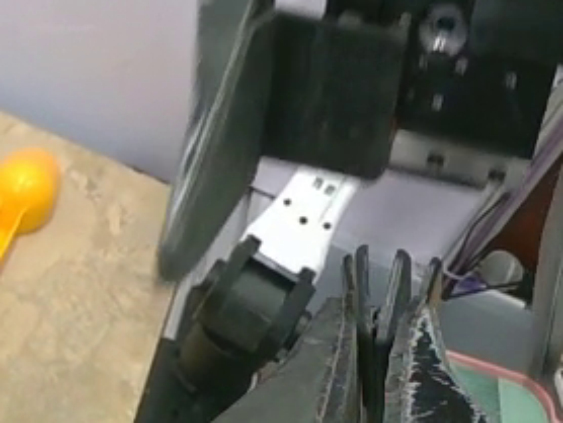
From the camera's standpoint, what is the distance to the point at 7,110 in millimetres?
882

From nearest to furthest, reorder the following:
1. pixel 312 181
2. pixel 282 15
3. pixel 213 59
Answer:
1. pixel 213 59
2. pixel 282 15
3. pixel 312 181

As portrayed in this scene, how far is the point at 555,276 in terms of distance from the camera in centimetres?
17.6

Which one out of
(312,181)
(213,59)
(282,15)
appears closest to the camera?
(213,59)

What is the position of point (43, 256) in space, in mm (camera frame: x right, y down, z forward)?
(-200, 38, 724)

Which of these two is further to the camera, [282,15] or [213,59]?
[282,15]

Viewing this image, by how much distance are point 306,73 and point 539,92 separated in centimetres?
7.2

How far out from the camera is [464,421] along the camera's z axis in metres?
0.086

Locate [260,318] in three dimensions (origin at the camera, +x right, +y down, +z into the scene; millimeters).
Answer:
(-13, 77, 584)

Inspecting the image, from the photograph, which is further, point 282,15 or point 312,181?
point 312,181

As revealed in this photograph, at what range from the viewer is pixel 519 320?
96.4 cm

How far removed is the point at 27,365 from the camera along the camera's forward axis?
0.633 meters

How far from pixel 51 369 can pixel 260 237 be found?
7.55 inches

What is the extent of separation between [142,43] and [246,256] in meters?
0.333

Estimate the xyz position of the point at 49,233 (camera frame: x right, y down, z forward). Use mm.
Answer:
(-202, 19, 747)

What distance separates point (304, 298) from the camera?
0.586m

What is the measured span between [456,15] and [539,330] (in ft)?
0.338

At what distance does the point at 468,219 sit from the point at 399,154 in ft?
2.223

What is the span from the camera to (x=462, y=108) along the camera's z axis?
24.3 cm

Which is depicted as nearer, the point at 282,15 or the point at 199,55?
the point at 199,55

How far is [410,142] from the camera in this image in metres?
0.250

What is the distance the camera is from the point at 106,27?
0.820m

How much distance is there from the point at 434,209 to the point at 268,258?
1.204 ft
